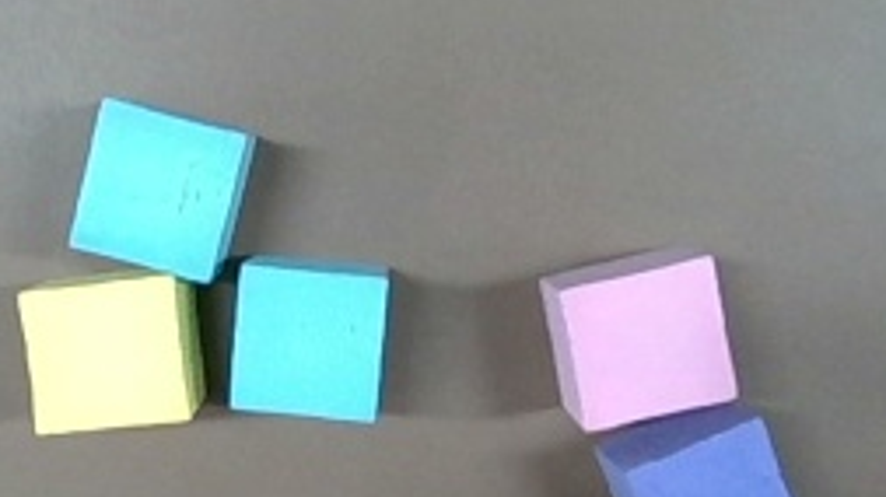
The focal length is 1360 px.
Q1. To crop the yellow block at (110, 337) out of this picture while leaving the light pink block at (639, 330) in, which edge, left or right, should the crop come from?
A1. left

Q2. If a scanner swept across the photo starting from its right edge, which would it reach first, the light pink block at (639, 330) or the yellow block at (110, 337)?
A2. the light pink block

Q3. Measured horizontally, which side edge of the photo is a shorter distance from the purple block at (702, 495): right or left?
A3. right

